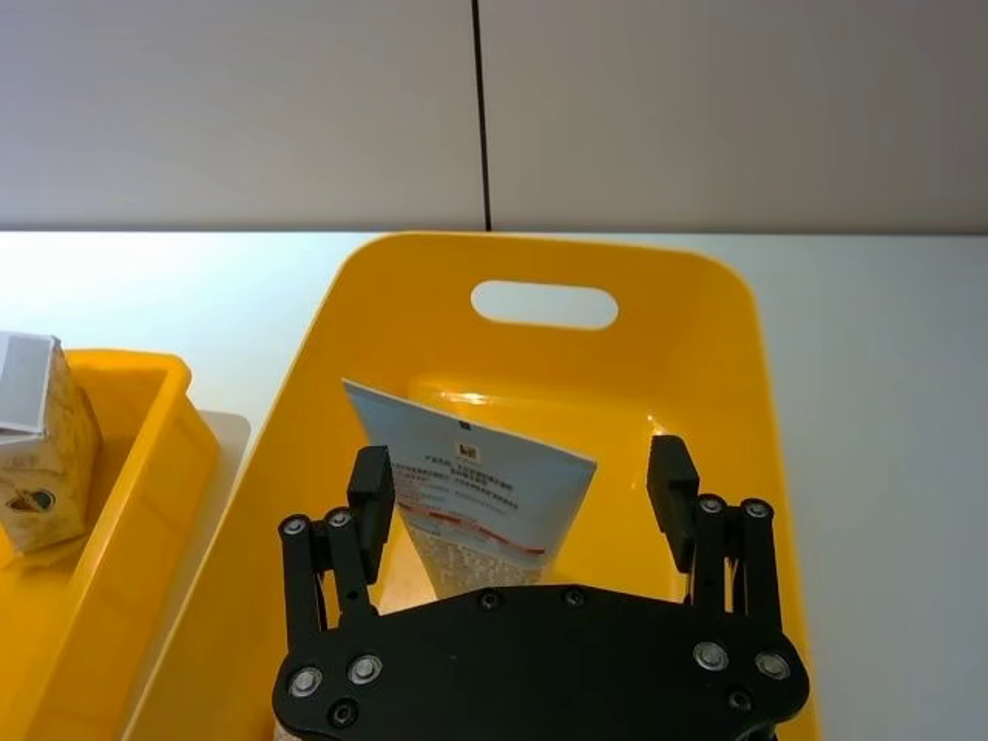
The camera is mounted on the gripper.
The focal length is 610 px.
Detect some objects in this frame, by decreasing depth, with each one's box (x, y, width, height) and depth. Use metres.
large yellow plastic bin: [130, 235, 680, 506], 0.353 m
white cardboard box: [0, 332, 102, 219], 0.278 m
small yellow plastic bin: [0, 350, 218, 391], 0.254 m

